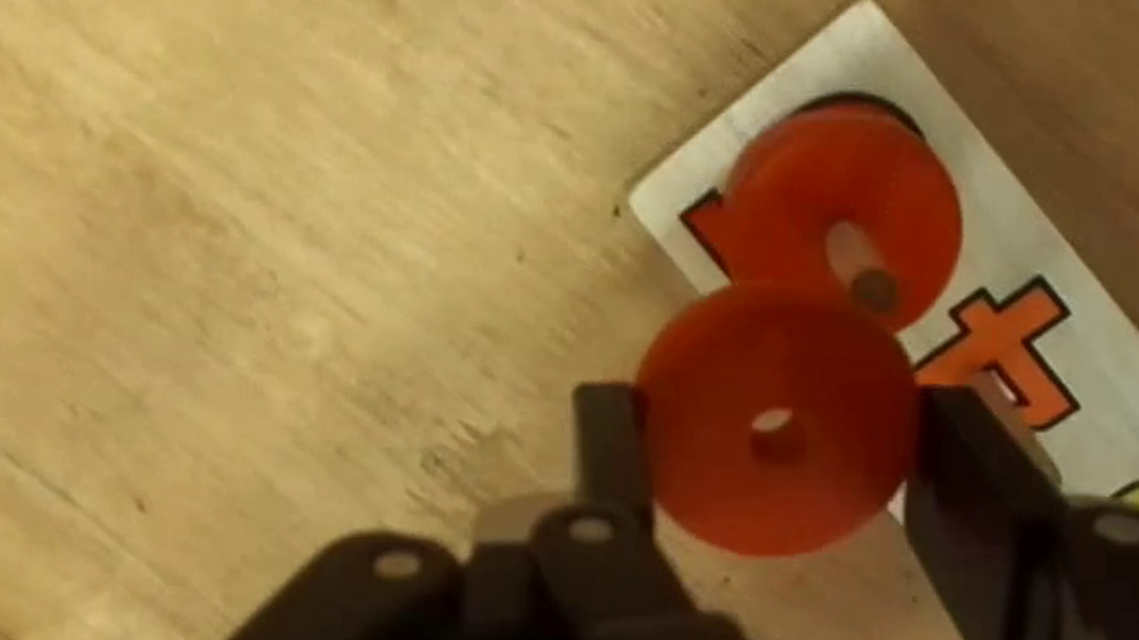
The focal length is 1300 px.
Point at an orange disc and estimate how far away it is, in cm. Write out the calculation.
Pixel: (779, 388)
Edges: (764, 287), (797, 552)
Apparent span = sqrt((797 - 764)^2 + (552 - 287)^2) = 267 px
Real span: about 3.5 cm
Depth = focal length * real span / apparent span = 1300 * 3.5 / 267 = 17.0 cm
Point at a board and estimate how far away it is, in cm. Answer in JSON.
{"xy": [1023, 322], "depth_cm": 23.4}
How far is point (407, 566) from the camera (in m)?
0.117
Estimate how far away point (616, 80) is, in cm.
23.3
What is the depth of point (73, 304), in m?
0.258
